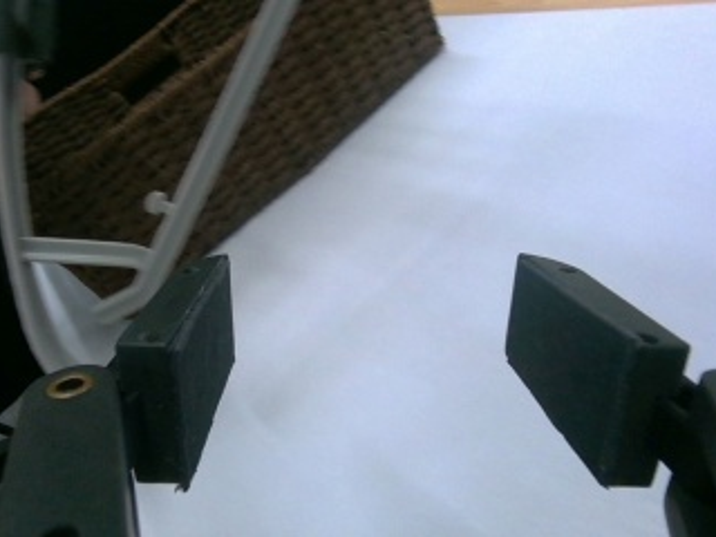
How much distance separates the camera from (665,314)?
8.72 inches

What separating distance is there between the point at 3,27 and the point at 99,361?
25.3 cm

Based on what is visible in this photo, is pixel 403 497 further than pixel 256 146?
No

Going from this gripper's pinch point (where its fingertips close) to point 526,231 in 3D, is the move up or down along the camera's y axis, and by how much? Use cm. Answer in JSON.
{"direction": "up", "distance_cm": 2.7}

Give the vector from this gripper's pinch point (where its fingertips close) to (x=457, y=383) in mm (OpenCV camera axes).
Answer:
(46, 48, 123)

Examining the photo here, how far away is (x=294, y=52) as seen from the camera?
36.5 centimetres

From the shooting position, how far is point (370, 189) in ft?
1.18

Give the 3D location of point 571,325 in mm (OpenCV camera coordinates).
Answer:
(37, 10, 86)

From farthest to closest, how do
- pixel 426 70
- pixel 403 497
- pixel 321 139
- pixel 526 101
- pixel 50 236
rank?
1. pixel 426 70
2. pixel 321 139
3. pixel 526 101
4. pixel 50 236
5. pixel 403 497

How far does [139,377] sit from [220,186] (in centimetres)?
31.6

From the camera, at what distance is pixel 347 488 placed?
22.1 cm

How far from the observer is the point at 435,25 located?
0.44m

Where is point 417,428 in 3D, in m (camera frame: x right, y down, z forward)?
(0.027, 0.074, 0.228)

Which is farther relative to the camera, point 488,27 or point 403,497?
point 488,27

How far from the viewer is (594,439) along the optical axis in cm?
8.0

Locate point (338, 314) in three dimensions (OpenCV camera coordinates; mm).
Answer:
(-12, 27, 292)

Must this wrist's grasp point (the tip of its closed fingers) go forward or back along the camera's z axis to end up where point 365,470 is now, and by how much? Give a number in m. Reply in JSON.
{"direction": "forward", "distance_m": 0.111}

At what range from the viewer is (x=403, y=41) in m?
0.42

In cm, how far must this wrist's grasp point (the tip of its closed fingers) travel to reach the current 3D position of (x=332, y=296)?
19.3

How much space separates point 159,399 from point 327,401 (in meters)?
0.19

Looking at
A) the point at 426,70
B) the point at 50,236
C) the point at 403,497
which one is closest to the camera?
the point at 403,497

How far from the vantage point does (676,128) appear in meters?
0.29

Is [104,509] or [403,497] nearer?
[104,509]

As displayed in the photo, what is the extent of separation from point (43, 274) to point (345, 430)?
0.39 m

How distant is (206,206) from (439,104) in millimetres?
205

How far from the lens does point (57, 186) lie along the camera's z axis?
0.30m

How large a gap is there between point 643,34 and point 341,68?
220 millimetres
